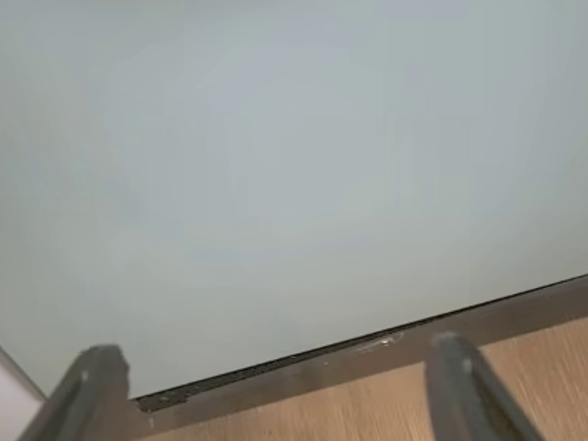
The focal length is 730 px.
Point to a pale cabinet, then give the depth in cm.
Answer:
(294, 34), 28.1 cm

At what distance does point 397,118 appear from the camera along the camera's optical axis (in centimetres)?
32.1

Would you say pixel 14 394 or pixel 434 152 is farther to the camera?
pixel 14 394

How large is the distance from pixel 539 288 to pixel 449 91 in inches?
7.40

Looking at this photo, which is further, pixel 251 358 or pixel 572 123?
pixel 251 358

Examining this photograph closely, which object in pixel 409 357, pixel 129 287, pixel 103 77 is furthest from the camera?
pixel 409 357

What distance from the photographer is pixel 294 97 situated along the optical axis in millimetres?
302

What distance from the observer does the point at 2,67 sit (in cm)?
26.5

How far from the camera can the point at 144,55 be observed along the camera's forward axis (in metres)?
0.27

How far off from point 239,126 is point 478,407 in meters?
0.23

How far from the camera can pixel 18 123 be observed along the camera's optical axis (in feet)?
0.93

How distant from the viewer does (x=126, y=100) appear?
28.6cm

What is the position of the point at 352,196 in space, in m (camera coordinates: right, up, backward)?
(0.028, 0.011, -0.351)

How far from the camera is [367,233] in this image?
37.3 cm

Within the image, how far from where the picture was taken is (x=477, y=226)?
38.8cm

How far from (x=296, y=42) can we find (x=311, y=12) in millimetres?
13

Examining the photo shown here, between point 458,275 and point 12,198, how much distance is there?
9.45 inches

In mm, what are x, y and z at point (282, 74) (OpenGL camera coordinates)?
(-5, 57, -293)
